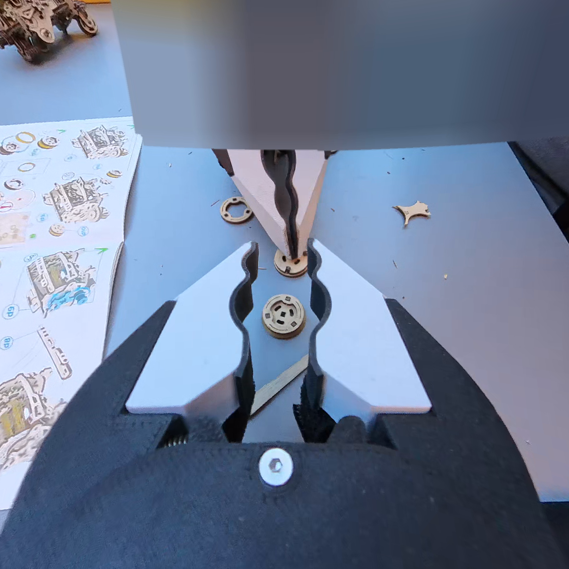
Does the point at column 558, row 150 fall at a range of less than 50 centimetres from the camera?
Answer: yes
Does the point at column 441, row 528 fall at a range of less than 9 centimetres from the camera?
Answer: yes
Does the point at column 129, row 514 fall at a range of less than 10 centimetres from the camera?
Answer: yes
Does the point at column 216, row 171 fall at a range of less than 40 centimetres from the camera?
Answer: yes
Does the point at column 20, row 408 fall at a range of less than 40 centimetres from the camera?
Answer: yes
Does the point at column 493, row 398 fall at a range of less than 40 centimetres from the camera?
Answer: yes
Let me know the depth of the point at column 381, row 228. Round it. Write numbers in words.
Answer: twenty-two centimetres
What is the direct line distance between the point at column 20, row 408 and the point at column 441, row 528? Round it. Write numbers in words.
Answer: twenty-one centimetres
